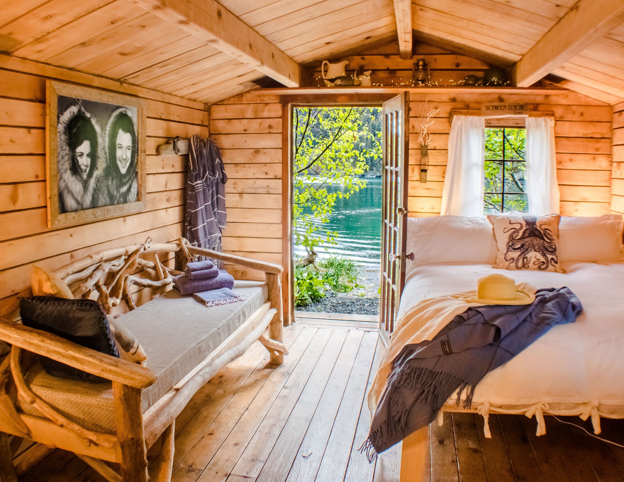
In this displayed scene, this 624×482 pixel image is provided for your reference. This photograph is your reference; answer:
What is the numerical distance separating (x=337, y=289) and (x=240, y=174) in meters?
2.40

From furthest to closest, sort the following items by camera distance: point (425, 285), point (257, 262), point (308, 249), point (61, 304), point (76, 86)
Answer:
1. point (308, 249)
2. point (257, 262)
3. point (425, 285)
4. point (76, 86)
5. point (61, 304)

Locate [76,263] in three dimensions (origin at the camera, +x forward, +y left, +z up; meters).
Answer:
(2.55, 1.24, -0.12)

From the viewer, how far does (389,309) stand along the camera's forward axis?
4.01 meters

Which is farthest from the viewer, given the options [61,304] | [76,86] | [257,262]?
[257,262]

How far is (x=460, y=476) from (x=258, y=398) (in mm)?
1303

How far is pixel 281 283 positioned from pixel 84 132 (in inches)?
85.0

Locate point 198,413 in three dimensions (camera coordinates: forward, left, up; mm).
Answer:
(2855, 671, -1018)

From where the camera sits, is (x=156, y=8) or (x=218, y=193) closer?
(x=156, y=8)

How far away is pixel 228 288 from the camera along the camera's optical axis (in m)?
3.41

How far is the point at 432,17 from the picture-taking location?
3385mm

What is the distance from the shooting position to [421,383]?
7.08 feet

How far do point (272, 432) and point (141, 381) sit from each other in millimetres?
1148

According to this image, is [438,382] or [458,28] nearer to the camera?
[438,382]

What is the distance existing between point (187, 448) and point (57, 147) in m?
1.67

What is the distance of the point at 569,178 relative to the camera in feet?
13.2

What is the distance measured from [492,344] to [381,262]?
2.13 m

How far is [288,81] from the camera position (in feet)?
12.2

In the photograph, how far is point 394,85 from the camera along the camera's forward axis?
3980 millimetres

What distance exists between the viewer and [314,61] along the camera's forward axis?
411cm

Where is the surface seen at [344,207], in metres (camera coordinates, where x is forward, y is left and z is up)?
(13.74, -0.91, 0.96)

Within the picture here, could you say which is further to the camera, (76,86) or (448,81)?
(448,81)

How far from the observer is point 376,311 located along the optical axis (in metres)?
5.46
